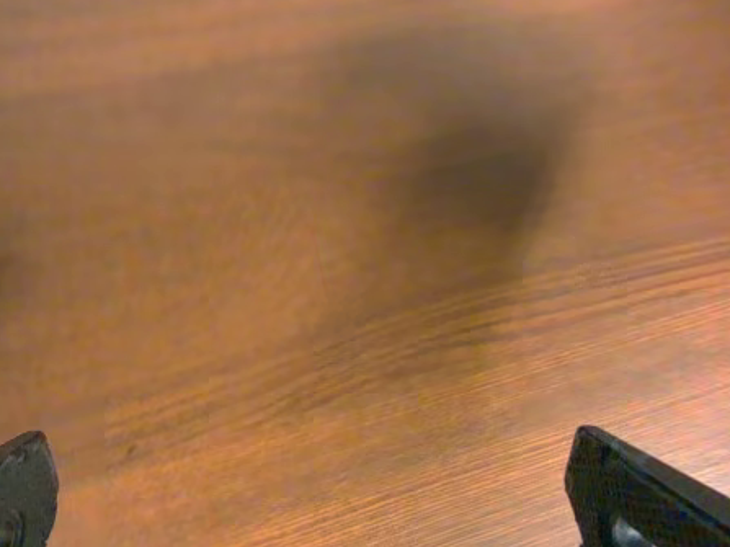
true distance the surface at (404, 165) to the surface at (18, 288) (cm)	27
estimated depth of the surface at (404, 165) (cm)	40
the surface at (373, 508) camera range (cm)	31
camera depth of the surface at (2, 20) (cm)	38
